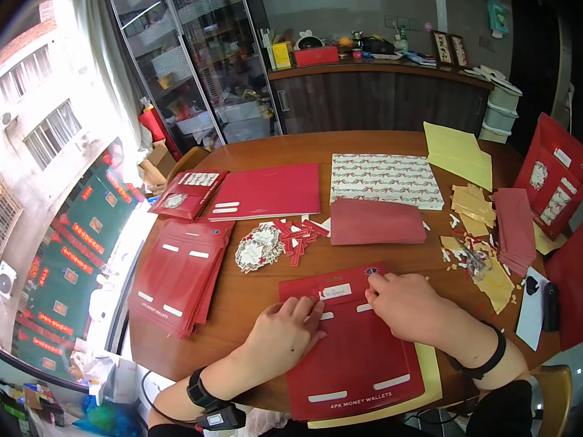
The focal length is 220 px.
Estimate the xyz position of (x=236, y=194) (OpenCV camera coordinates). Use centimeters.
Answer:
(-13.7, -5.9, 54.2)

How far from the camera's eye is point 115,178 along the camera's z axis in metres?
6.093

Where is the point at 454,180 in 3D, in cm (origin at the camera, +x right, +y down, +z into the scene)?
(40.6, -9.9, 44.5)

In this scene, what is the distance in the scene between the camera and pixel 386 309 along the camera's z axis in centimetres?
24.0

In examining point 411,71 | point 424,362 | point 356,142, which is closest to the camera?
point 424,362

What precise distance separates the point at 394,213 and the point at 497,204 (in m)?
0.286

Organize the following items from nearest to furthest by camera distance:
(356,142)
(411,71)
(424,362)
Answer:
(424,362), (356,142), (411,71)

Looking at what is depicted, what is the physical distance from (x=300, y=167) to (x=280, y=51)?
88.4 cm

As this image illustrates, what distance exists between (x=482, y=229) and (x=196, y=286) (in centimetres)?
61.0

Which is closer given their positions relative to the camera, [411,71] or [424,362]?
[424,362]

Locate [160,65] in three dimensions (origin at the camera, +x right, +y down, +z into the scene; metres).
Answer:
(-0.873, -1.040, 1.046)

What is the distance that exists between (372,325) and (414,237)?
0.605 feet

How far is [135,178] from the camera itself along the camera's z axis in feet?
4.369

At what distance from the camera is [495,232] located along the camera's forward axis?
0.341 m

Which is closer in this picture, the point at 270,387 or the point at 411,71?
the point at 270,387

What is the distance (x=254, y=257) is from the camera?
0.429m

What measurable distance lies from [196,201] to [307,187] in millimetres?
295

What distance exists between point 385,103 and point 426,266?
1071mm

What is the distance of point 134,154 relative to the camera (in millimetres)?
1236

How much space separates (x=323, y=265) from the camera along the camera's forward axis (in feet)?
1.294

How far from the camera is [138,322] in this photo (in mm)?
364

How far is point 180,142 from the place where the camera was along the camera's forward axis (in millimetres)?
1722
